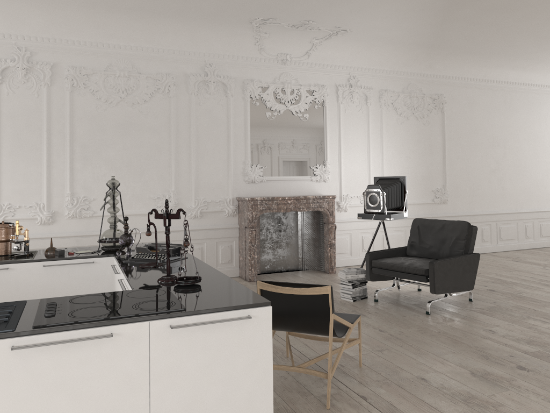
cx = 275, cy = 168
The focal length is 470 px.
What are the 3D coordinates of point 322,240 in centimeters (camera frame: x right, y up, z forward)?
(78, -117, 774)

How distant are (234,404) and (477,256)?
4271 mm

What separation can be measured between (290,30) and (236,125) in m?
1.69

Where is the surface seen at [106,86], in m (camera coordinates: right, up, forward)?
(-2.39, 1.17, 6.74)

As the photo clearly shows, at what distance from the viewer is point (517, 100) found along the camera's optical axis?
32.5 ft

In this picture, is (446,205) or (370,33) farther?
(446,205)

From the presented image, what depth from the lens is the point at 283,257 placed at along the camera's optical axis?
7.84m

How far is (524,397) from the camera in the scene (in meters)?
3.17

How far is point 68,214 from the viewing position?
6.46m

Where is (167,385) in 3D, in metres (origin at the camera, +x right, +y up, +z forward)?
(-0.47, -0.95, 2.08)

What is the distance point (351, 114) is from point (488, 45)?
272 centimetres

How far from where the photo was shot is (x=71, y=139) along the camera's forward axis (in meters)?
6.54

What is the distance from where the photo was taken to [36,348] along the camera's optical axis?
6.19ft

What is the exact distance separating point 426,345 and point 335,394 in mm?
1325

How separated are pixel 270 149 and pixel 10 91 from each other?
377 centimetres

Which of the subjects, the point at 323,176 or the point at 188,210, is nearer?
the point at 188,210

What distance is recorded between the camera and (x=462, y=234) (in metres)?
5.67

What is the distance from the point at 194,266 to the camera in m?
3.28

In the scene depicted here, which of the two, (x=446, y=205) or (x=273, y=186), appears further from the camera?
(x=446, y=205)

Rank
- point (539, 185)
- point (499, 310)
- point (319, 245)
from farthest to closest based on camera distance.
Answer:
point (539, 185)
point (319, 245)
point (499, 310)

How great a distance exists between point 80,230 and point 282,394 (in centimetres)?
433

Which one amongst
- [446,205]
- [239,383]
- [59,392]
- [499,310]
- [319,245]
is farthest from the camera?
[446,205]

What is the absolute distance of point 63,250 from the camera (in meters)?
3.91
